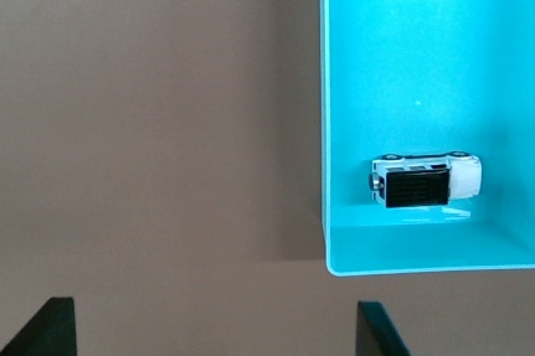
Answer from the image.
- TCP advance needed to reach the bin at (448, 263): 32.5 centimeters
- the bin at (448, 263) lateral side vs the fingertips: right
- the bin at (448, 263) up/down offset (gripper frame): down: 11.2 centimeters
